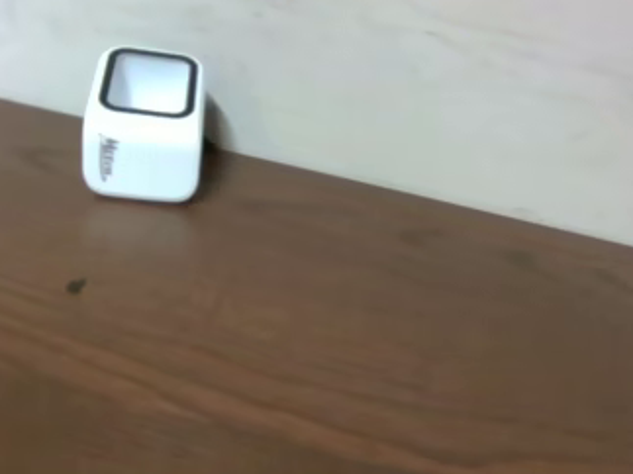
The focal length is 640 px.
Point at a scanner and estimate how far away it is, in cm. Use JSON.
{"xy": [147, 124], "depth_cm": 46.9}
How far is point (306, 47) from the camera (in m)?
0.541
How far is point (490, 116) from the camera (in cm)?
53.9
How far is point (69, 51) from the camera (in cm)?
58.7
